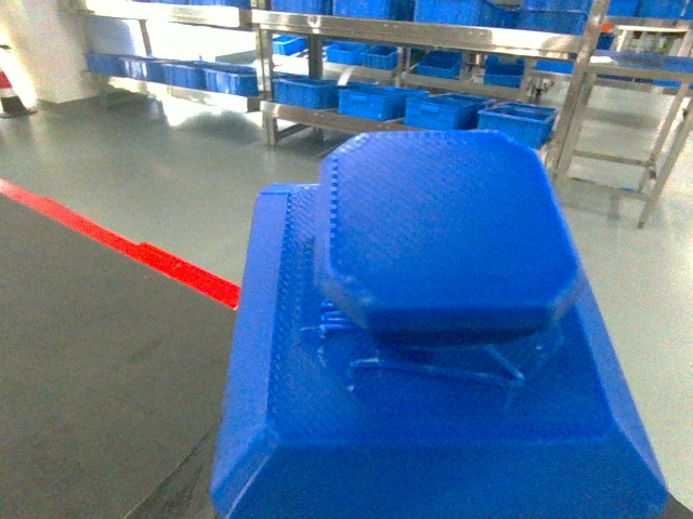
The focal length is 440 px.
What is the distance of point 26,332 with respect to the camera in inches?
18.73

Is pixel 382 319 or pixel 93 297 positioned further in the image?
pixel 93 297

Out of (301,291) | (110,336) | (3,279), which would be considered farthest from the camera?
(3,279)

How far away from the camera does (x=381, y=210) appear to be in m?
0.072

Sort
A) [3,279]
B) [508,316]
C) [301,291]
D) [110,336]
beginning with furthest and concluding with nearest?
[3,279] > [110,336] > [301,291] > [508,316]

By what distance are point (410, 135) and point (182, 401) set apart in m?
0.393

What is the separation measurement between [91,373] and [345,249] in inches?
18.03

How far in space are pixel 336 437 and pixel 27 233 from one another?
77.3cm

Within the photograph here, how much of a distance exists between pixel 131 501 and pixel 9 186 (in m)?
0.722

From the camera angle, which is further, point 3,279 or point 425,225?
point 3,279

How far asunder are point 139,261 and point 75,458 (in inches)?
11.93

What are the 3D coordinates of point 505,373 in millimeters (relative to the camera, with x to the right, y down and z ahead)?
(24, 17, 70)

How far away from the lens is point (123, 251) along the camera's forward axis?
62.3 cm

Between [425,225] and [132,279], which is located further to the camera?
[132,279]

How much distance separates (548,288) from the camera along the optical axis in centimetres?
6.0

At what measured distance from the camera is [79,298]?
52.6 centimetres

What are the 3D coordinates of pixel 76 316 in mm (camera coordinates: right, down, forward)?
(-322, 54, 501)

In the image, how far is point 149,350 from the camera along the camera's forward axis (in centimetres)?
45.6

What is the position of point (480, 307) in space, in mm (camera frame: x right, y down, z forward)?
(17, 5, 59)

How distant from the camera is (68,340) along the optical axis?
1.533 ft

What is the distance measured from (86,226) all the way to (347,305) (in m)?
0.751

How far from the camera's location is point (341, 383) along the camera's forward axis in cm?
7.0

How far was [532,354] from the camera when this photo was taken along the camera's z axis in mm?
71
